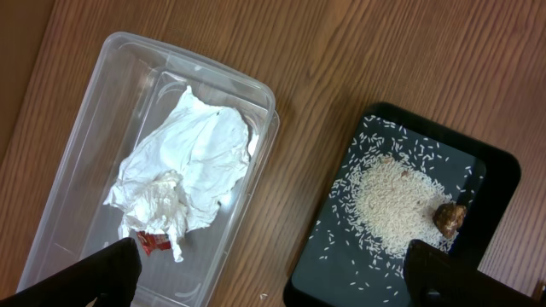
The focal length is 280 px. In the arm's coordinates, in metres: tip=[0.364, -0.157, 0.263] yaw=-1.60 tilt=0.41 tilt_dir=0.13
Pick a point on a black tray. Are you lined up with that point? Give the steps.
Black tray: at (319, 286)
Spot straight below the gripper: (285, 174)
Gap right in the picture ≈ 0.046 m
Gap up in the picture ≈ -0.148 m
Picture right, in the arm's axes = (cos(yaw), sin(yaw)) = (cos(-1.60), sin(-1.60)) = (-0.029, -1.000)
Picture up, in the arm's axes = (-sin(yaw), cos(yaw)) = (1.000, -0.029)
Move = gap right × picture right + gap up × picture up = 0.046 × (-0.029, -1.000) + (-0.148) × (1.000, -0.029) = (-0.149, -0.042) m
New position = tip + move = (0.364, -0.157) + (-0.149, -0.042) = (0.215, -0.199) m
Length of the move = √((-0.149)² + (-0.042)²) = 0.155 m
Lined up (within 0.02 m)? 0.155 ≥ 0.02, so no
